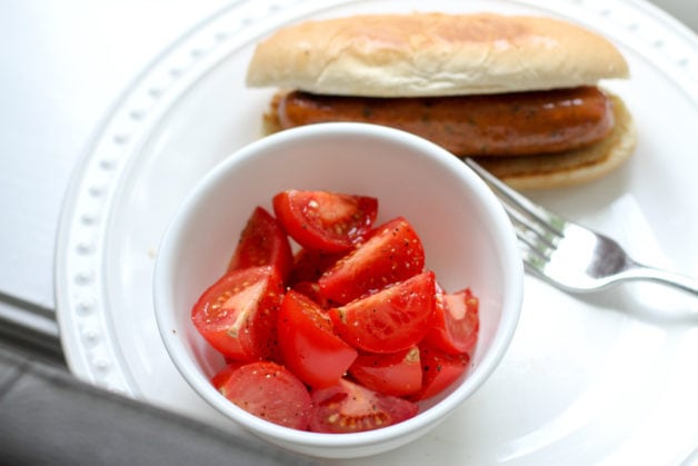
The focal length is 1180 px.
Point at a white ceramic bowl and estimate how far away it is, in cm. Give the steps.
Position in the image: (398, 190)
Edge pixels: (158, 264), (515, 244)
Apparent size = √((515 - 158)² + (264 - 244)²) = 358 px
True size ≈ 12.3 cm
Depth = focal length · true size / apparent size = 1180 · 12.3 / 358 = 40.5 cm
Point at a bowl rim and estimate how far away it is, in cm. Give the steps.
Position in the image: (364, 436)
Edge pixels: (157, 309), (520, 269)
Apparent size = √((520 - 157)² + (309 - 269)²) = 365 px
True size ≈ 11.7 cm
Depth = focal length · true size / apparent size = 1180 · 11.7 / 365 = 37.8 cm
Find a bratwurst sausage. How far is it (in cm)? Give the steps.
Position in the image: (471, 117)
Edge pixels: (278, 110), (611, 124)
Apparent size = √((611 - 278)² + (124 - 110)²) = 333 px
True size ≈ 13.2 cm
Depth = focal length · true size / apparent size = 1180 · 13.2 / 333 = 46.8 cm
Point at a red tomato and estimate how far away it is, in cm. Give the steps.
Position in the image: (356, 408)
Edge pixels: (313, 408), (417, 409)
Apparent size = √((417 - 313)² + (409 - 408)²) = 104 px
True size ≈ 3.3 cm
Depth = focal length · true size / apparent size = 1180 · 3.3 / 104 = 37.4 cm
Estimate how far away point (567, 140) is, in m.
0.47
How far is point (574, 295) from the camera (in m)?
0.43
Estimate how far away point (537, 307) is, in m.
0.43
